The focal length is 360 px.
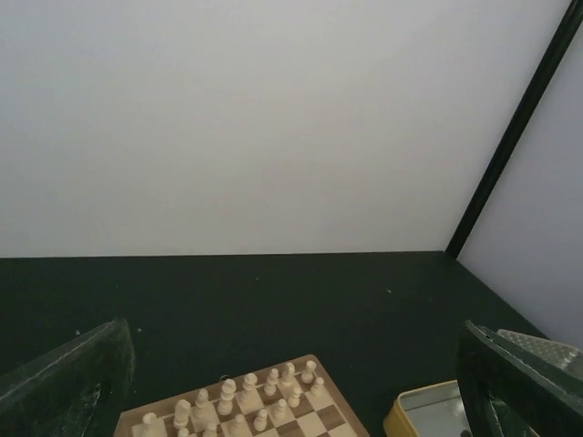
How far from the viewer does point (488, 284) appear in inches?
38.07

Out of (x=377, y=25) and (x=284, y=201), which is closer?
(x=377, y=25)

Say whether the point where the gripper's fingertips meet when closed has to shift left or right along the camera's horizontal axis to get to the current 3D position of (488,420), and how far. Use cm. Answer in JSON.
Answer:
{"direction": "right", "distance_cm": 4.3}

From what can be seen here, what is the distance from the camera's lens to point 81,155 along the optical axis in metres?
0.609

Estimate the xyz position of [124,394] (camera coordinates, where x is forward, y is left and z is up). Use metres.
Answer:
(0.092, 0.044, -0.045)

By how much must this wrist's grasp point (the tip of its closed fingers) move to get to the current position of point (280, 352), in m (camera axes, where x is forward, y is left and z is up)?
(0.486, 0.020, -0.182)

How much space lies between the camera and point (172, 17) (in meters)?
0.553

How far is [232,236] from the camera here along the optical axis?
0.795m

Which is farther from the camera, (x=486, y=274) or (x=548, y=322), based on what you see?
(x=486, y=274)

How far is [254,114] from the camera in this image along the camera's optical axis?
674mm

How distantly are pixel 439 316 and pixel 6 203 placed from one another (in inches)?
33.72

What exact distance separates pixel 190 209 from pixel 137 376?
0.337m

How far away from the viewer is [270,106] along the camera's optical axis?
0.677 meters

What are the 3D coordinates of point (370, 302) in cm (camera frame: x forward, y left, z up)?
(75.1, -16.4, -17.2)

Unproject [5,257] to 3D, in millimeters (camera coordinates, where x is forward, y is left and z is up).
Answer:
(645, 523, -66)

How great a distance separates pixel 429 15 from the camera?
689 mm

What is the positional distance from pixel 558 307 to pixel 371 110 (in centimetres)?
61.6

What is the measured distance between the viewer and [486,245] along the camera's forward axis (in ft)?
3.211

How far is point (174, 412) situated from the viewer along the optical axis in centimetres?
43.3

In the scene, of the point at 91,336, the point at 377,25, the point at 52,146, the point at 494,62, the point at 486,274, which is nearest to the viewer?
the point at 91,336

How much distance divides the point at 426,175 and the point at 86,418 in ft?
3.024

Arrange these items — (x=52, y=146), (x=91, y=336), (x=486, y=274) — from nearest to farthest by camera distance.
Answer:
(x=91, y=336), (x=52, y=146), (x=486, y=274)

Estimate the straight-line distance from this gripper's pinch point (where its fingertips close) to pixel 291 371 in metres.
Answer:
0.426

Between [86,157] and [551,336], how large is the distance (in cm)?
104.4

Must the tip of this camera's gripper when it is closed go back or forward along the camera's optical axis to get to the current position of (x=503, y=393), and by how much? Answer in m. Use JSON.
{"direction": "back", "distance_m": 0.021}

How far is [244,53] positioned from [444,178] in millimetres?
599

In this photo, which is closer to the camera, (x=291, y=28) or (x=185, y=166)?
(x=291, y=28)
